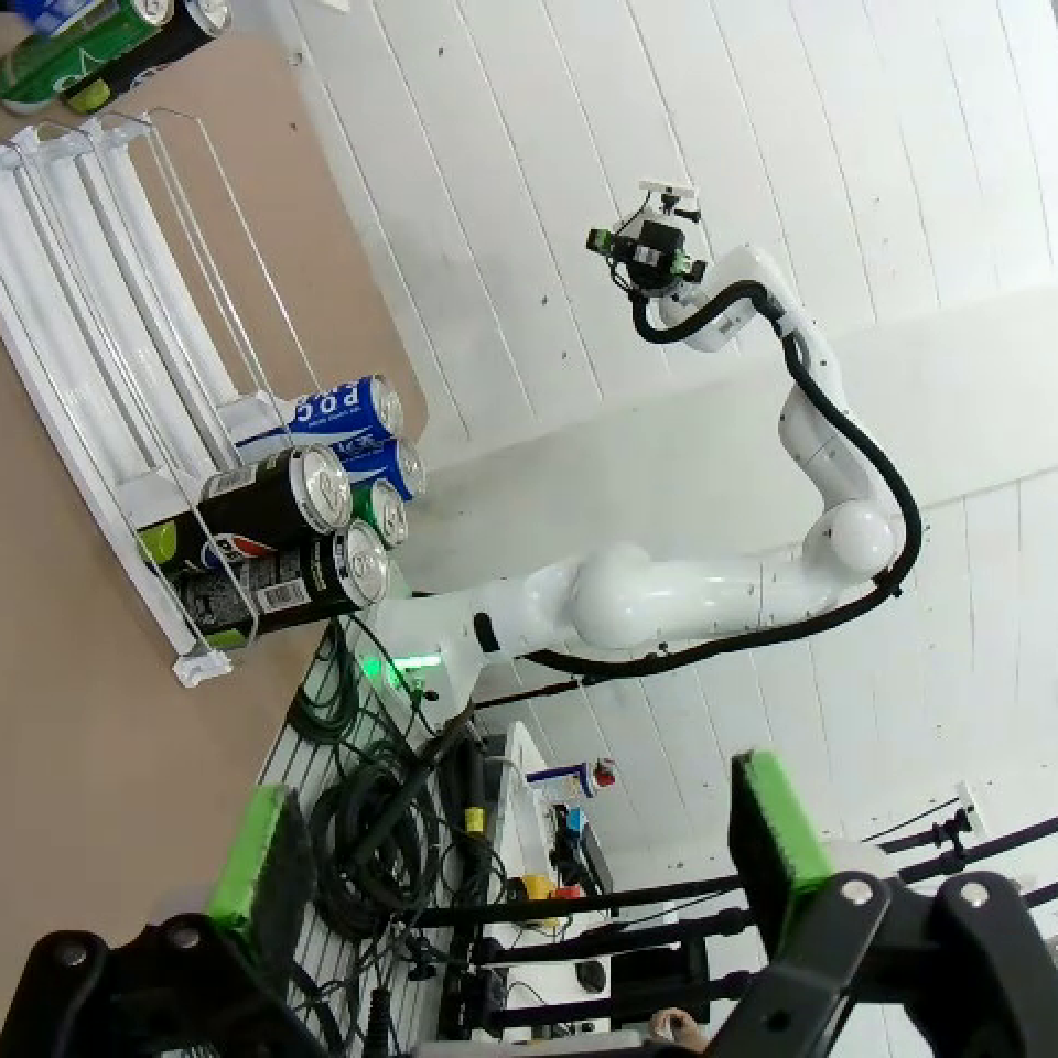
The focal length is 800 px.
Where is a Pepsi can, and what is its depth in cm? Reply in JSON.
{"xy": [258, 508], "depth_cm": 44.0}
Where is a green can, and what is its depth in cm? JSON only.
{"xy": [38, 67], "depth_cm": 38.2}
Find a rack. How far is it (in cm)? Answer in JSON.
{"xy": [62, 210], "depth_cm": 45.0}
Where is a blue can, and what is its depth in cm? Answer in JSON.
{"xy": [395, 461], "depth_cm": 59.4}
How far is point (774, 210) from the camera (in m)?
1.797
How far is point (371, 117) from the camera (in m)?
1.755
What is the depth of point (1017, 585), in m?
2.192
